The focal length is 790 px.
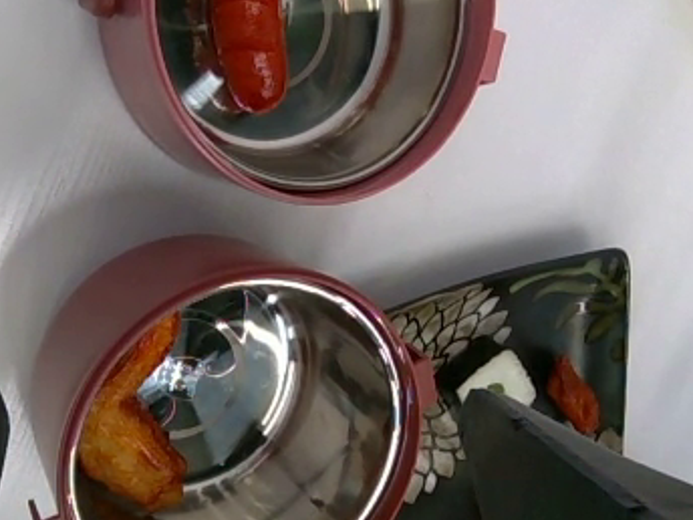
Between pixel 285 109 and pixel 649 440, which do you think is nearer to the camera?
pixel 285 109

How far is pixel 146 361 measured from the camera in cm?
32.9

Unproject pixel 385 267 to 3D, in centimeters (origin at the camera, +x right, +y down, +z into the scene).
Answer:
(1.9, 0.4, 40.8)

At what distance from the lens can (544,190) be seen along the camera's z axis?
1.478 feet

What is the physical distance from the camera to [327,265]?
39.1 centimetres

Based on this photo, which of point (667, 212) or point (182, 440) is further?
point (667, 212)

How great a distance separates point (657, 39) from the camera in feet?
1.53

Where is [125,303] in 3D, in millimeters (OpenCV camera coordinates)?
(-78, 15, 271)

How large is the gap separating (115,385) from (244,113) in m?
0.13

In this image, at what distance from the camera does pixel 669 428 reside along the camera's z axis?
55.3cm

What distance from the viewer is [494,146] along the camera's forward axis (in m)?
0.43

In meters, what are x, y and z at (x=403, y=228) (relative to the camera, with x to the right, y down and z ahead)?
(0.028, -0.015, 0.409)

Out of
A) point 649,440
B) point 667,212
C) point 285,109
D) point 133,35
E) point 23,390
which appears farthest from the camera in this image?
point 649,440

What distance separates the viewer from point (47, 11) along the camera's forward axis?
302mm

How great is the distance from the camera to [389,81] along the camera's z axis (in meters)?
0.36

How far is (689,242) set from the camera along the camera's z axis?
0.52m

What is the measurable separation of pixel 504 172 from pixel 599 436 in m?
0.18

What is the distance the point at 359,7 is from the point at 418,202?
10.2 centimetres

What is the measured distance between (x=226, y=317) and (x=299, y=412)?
0.191 feet

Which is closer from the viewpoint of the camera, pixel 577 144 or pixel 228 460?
pixel 228 460

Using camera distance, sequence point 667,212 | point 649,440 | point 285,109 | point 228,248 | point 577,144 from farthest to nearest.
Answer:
point 649,440
point 667,212
point 577,144
point 285,109
point 228,248

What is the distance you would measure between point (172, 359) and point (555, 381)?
22.6 cm

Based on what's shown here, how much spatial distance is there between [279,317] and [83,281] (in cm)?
9.0
